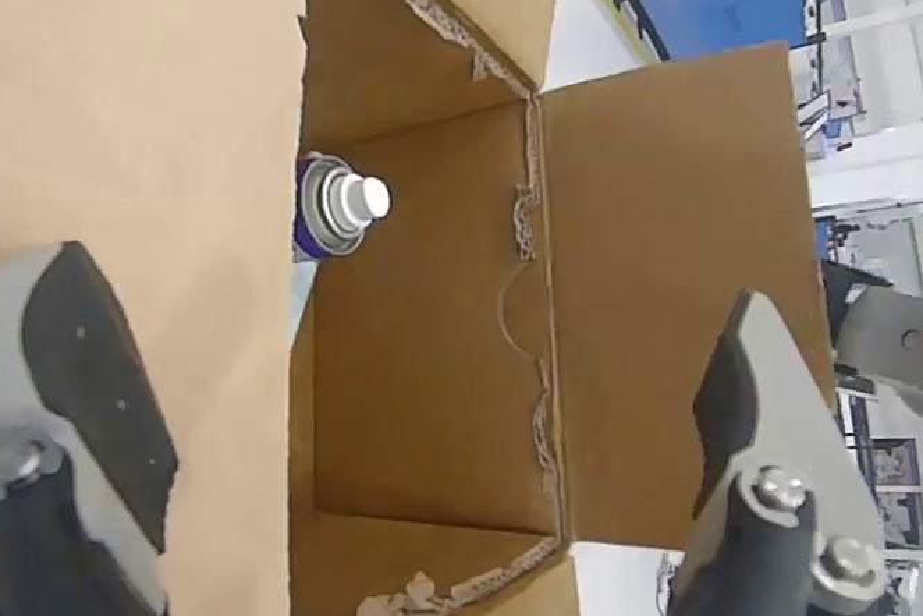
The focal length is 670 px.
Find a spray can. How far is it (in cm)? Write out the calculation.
Position in the image: (340, 208)
Edges: (340, 257), (344, 161)
Apparent size = √((344 − 340)² + (257 − 161)²) = 96 px
True size ≈ 4.1 cm
Distance from the camera = focal length × true size ÷ apparent size = 670 × 4.1 ÷ 96 = 28.6 cm
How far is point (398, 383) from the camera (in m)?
0.39
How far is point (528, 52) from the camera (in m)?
0.33
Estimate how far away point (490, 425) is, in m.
0.35
